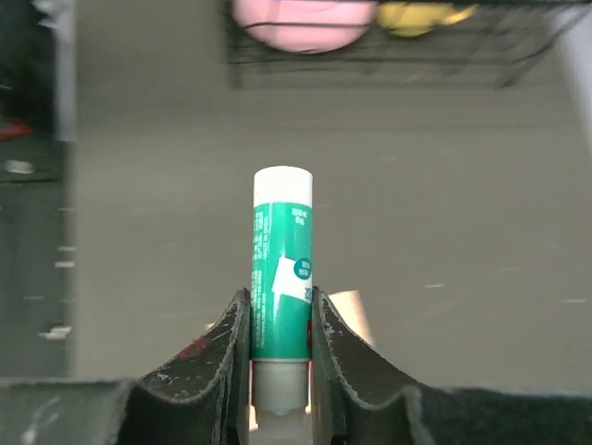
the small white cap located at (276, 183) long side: 19 mm
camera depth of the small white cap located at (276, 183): 136 mm
